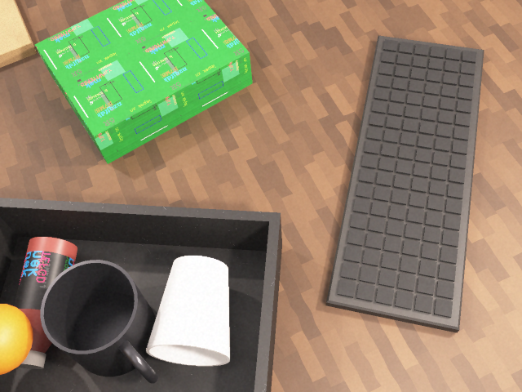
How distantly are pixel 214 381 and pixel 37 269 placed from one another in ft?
0.666

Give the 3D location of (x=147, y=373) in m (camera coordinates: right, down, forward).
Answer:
(-0.099, 0.154, 0.537)

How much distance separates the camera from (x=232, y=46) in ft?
2.367

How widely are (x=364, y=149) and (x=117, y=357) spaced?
0.344 m

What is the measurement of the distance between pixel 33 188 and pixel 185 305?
0.891ft

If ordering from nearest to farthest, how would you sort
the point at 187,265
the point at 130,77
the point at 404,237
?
1. the point at 187,265
2. the point at 404,237
3. the point at 130,77

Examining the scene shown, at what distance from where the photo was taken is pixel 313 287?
63.7cm

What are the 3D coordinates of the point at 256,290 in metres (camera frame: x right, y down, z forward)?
(-0.005, 0.097, 0.636)

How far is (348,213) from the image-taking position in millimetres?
660

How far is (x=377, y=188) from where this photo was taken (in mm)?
669

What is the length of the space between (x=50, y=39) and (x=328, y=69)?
34.0cm

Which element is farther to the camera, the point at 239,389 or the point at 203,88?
the point at 203,88

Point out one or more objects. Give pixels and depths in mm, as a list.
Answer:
- cup [193,314]: 551 mm
- box [144,69]: 712 mm

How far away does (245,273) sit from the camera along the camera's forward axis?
0.645 meters

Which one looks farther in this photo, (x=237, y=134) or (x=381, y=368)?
(x=237, y=134)

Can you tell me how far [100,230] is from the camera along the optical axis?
0.647 metres

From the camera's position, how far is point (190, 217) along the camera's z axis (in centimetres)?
60.0

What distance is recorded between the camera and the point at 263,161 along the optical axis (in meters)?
0.713
